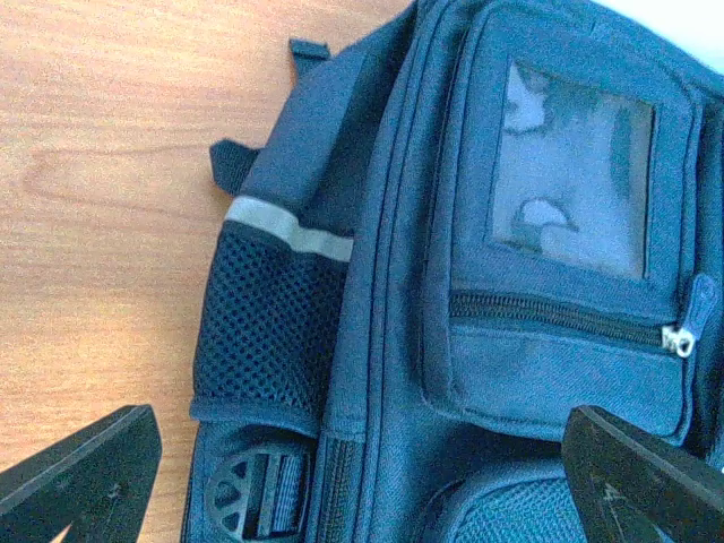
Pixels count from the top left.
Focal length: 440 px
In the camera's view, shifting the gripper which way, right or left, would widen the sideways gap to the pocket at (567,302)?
Left

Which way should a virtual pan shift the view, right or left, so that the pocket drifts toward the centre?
Right

